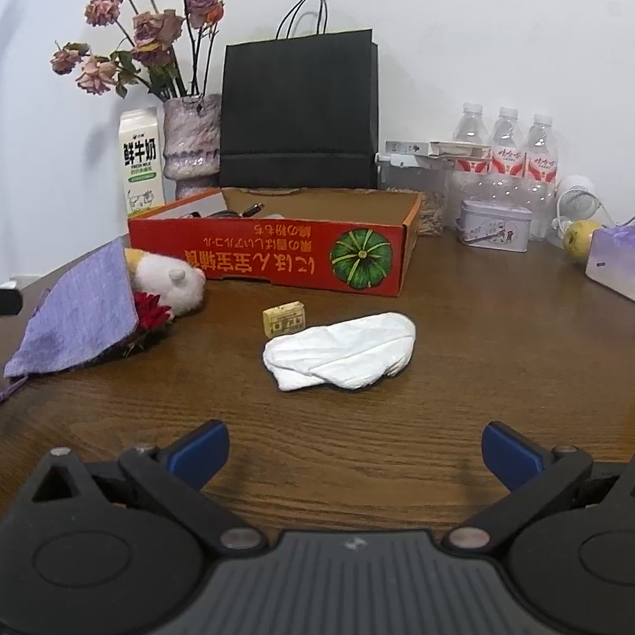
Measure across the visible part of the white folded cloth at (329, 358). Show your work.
Real span ≈ 9.8 cm
Edges: (268, 371), (415, 342)
Span in pixels = √((415 - 268)² + (371 - 342)²) = 150 px
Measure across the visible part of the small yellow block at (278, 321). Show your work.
Real span ≈ 3.4 cm
Edges: (263, 325), (305, 314)
Span in pixels = √((305 - 263)² + (325 - 314)²) = 43 px
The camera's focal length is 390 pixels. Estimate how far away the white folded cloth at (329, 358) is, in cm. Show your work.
Depth = focal length · real span / span in pixels = 390 · 9.8 / 150 = 25.5 cm
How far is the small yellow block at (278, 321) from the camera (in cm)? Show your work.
Depth = focal length · real span / span in pixels = 390 · 3.4 / 43 = 30.8 cm
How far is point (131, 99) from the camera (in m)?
0.632
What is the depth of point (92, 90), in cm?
42.0
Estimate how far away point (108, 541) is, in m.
0.047
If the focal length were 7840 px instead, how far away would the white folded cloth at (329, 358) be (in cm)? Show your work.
Depth = focal length · real span / span in pixels = 7840 · 9.8 / 150 = 512.2 cm
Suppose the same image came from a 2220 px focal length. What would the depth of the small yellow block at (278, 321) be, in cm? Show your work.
Depth = focal length · real span / span in pixels = 2220 · 3.4 / 43 = 175.5 cm
